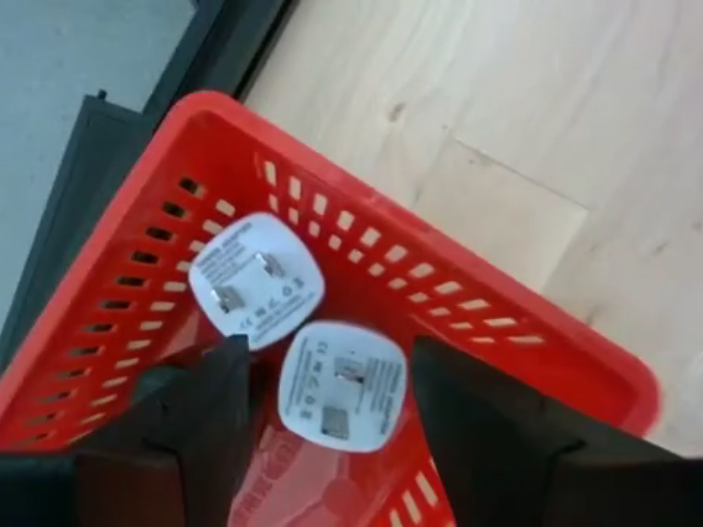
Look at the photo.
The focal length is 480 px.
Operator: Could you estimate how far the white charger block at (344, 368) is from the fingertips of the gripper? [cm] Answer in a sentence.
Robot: The separation between the fingertips and the white charger block at (344, 368) measures 0.5 centimeters.
